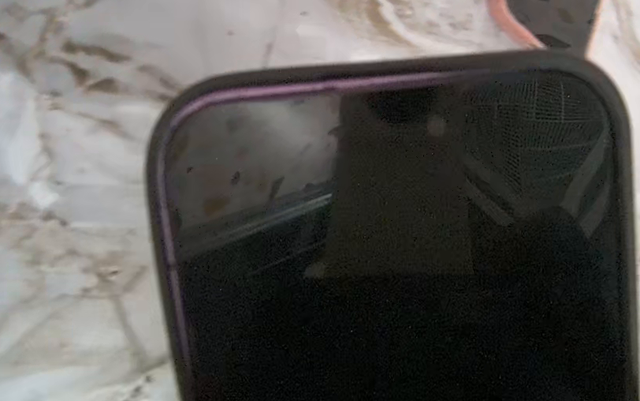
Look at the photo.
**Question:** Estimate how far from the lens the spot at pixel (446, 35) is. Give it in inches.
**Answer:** 9.0 inches

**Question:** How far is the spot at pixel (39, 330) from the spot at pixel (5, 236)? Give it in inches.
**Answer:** 1.0 inches

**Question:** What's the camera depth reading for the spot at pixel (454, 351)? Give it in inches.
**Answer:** 3.2 inches

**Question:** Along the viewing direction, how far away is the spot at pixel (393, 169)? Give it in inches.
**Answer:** 3.0 inches

